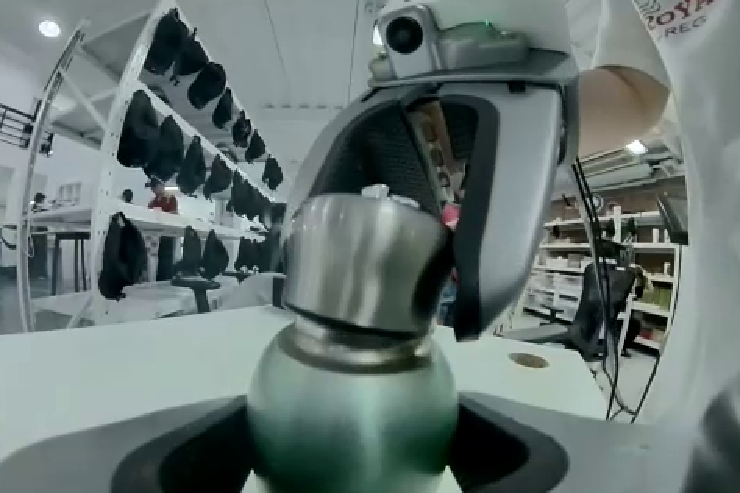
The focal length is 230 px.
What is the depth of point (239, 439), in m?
0.09
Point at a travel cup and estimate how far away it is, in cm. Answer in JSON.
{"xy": [348, 450], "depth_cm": 6.3}
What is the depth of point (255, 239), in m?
1.85
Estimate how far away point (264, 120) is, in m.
2.96
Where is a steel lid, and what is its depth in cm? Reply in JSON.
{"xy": [359, 258], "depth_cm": 5.8}
